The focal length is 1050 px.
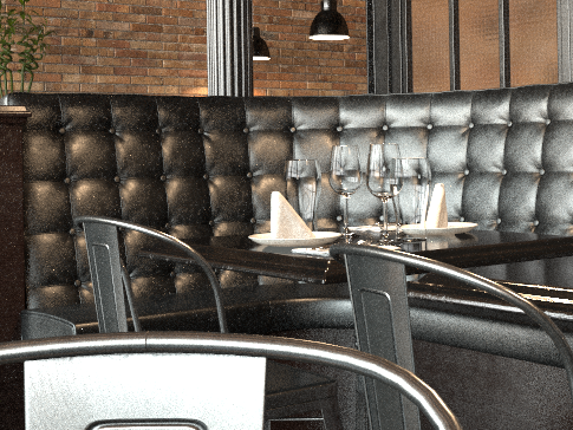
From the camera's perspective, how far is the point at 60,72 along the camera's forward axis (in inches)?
327

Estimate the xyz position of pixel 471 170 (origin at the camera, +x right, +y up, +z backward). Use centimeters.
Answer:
(67, 16, -376)

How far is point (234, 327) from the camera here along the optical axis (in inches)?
134

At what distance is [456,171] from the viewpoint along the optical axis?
3801 mm

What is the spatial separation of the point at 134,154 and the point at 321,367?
1007 millimetres

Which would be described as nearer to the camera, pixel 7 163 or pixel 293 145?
pixel 7 163

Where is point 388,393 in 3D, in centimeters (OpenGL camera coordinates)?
(14, -24, -143)

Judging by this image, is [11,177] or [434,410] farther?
[11,177]

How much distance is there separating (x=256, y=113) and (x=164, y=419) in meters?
3.31

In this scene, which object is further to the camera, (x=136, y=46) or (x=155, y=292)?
(x=136, y=46)

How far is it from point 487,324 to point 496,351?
8 cm

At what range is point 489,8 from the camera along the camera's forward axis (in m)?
4.34

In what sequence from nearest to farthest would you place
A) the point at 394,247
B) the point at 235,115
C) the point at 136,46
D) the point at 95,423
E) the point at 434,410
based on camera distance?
the point at 434,410 → the point at 95,423 → the point at 394,247 → the point at 235,115 → the point at 136,46

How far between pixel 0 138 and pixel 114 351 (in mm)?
2794

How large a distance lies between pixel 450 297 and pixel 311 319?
171 centimetres

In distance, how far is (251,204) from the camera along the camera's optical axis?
398 centimetres

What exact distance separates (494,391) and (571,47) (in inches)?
61.7

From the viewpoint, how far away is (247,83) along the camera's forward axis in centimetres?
457

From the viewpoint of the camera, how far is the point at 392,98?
13.1ft

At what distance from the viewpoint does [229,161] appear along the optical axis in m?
3.97

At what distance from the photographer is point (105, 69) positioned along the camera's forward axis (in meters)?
8.49

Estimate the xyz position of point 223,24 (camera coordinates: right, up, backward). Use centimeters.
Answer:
(-27, 82, -451)

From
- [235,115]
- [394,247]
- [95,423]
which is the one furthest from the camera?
[235,115]
